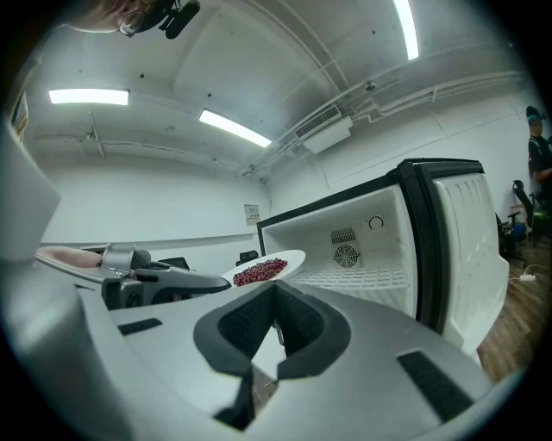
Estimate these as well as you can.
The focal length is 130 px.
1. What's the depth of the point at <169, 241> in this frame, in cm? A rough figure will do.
Estimated at 181 centimeters.
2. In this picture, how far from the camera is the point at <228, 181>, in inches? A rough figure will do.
Depth: 115 inches.
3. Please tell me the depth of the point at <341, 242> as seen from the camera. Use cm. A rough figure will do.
About 42 centimeters.
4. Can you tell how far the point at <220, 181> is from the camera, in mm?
Depth: 2780 millimeters.
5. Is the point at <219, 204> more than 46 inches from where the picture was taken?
yes
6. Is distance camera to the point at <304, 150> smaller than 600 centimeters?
yes
